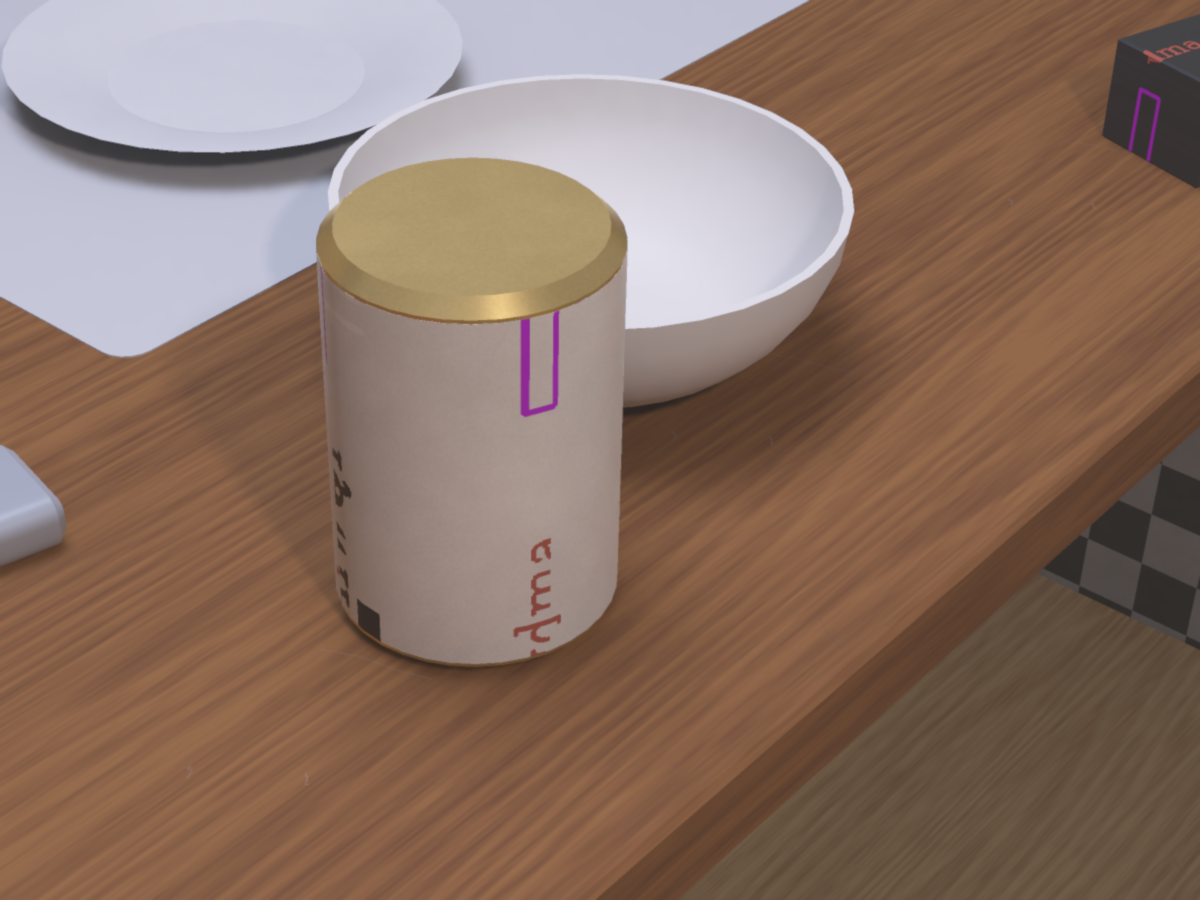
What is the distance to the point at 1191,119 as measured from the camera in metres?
0.778

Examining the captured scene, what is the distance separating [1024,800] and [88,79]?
120.4 cm

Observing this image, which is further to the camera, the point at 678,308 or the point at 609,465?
the point at 678,308

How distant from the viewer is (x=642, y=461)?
2.123 feet

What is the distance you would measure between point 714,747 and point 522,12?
1.399 ft

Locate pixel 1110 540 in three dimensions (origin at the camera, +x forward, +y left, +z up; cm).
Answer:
(199.0, -44.9, -8.0)

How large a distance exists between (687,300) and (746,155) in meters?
0.051

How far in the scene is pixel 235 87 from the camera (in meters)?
0.826

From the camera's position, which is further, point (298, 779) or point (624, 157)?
point (624, 157)

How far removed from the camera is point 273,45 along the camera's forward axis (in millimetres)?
855

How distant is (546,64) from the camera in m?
0.856

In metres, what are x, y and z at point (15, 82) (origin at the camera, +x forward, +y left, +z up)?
(0.800, 0.207, 0.130)

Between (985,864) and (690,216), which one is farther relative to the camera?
(985,864)

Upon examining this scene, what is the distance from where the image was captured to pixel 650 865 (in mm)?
527

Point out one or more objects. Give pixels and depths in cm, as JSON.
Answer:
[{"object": "plate", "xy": [228, 68], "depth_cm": 83.8}]

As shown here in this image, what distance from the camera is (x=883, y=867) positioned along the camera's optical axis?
1757mm

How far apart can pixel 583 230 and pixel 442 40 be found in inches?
12.79

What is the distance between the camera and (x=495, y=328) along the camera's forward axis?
0.509 m
